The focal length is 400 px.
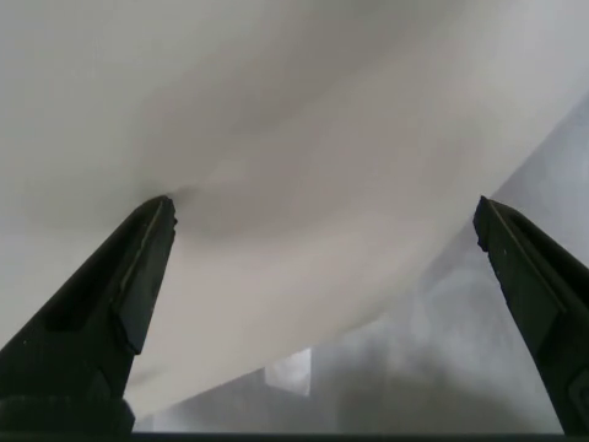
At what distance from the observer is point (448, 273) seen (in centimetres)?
61.9

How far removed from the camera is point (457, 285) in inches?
23.96

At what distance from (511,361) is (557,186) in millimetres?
254

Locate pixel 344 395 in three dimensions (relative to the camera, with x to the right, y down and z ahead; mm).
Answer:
(87, 307, 699)

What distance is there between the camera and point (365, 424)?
0.673 meters

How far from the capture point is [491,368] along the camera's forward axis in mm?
570

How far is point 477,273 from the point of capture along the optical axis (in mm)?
593

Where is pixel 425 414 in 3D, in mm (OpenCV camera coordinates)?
(204, 302, 619)

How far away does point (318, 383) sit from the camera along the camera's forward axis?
730 millimetres

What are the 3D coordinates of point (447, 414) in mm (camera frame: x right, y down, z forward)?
(231, 293, 600)

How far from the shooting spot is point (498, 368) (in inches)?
22.24

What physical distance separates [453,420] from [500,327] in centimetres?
15.9

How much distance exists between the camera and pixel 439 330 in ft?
2.020

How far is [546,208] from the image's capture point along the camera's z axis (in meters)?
0.553
